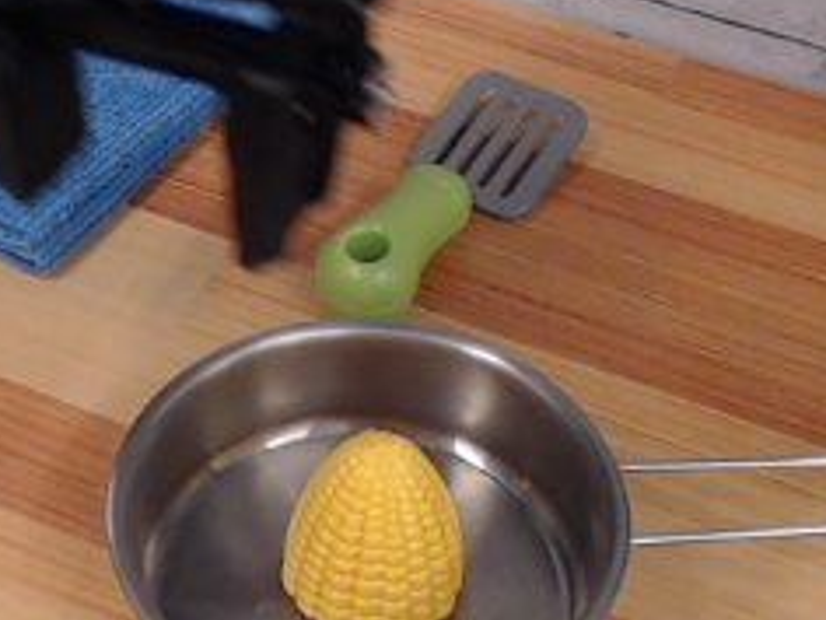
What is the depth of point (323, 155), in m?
0.42
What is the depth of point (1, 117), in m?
0.43
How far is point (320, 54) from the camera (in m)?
0.39
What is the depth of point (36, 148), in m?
0.44
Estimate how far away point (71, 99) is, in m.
0.45
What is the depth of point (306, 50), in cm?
38.8
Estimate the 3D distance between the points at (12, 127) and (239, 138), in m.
0.06
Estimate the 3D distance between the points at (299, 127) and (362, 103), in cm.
1.2
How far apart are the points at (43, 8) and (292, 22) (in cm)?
5.4
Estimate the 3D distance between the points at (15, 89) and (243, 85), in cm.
6.1
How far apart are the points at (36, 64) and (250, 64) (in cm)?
6.2
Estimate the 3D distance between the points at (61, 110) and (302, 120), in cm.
7.4
